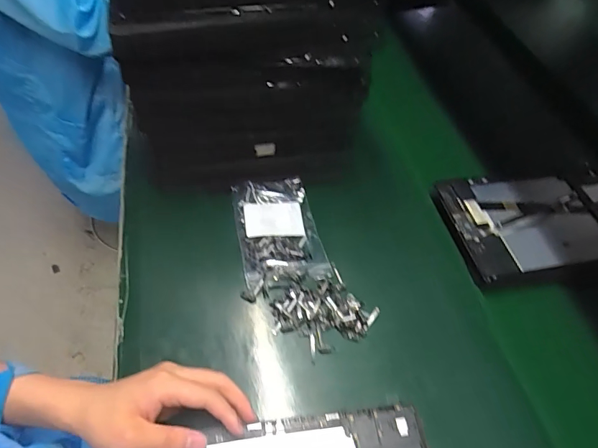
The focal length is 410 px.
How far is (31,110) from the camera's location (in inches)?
34.05

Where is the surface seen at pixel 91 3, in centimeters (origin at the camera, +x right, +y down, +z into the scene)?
(-34.5, -36.5, 67.0)

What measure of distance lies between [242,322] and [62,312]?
41.86 inches

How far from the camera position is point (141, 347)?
0.409 m

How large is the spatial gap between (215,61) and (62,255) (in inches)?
46.03

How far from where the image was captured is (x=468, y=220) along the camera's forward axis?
1.682 feet

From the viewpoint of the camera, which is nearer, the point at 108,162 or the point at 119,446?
the point at 119,446

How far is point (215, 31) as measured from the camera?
356 millimetres

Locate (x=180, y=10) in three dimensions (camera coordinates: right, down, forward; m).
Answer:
(-0.101, -0.181, 0.347)

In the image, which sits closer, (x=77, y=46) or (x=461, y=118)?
(x=77, y=46)

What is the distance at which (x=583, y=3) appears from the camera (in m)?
1.542

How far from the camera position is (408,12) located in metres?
0.981

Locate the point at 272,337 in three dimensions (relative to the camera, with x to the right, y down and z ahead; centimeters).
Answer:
(-2.8, 11.9, 42.0)

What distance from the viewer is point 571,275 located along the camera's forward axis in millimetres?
486

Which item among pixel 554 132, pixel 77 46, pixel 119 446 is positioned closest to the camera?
pixel 119 446

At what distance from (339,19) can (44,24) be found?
0.567 metres

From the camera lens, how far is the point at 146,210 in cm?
50.1

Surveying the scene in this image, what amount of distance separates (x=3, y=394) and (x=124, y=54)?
1.008ft

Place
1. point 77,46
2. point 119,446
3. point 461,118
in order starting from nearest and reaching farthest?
1. point 119,446
2. point 77,46
3. point 461,118

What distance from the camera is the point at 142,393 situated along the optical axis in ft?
1.037

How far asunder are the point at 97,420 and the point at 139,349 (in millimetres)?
104

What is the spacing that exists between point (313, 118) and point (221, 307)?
0.238 metres

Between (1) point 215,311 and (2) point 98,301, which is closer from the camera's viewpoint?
(1) point 215,311
